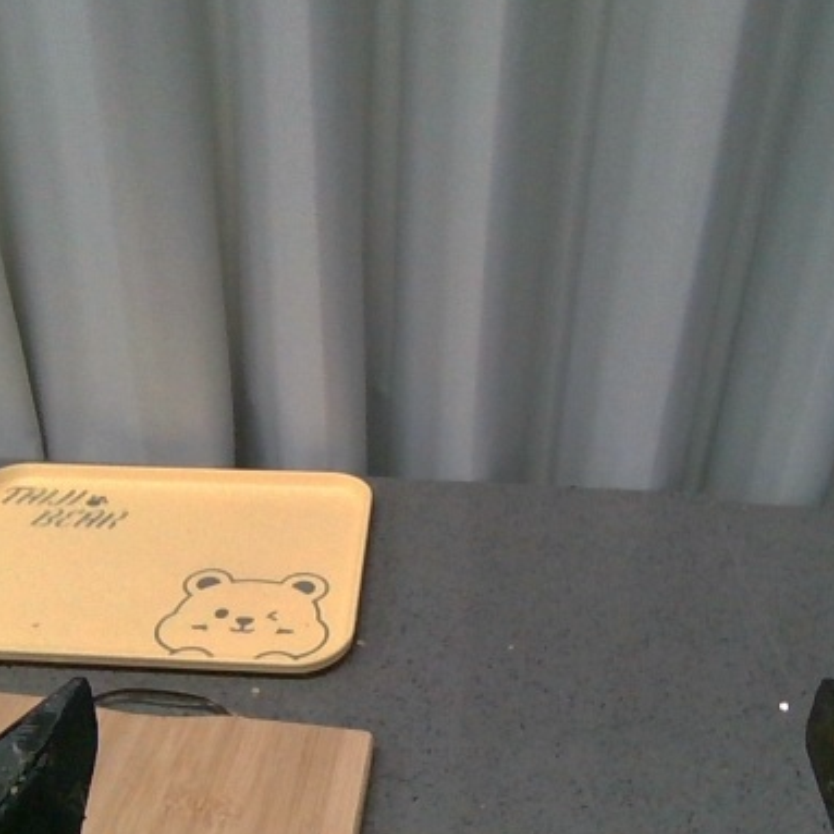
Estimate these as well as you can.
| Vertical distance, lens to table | 33.4 centimeters. |
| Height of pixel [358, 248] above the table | 18.7 centimeters. |
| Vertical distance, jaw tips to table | 26.6 centimeters. |
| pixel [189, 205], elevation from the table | 22.1 centimeters. |
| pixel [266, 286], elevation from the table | 15.8 centimeters. |
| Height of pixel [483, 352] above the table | 11.4 centimeters. |
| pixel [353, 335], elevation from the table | 12.0 centimeters. |
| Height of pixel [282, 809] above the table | 1.9 centimeters. |
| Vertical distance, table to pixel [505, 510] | 0.0 centimeters. |
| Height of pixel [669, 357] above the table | 11.3 centimeters. |
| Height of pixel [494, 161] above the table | 25.1 centimeters. |
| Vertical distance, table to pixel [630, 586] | 0.0 centimeters. |
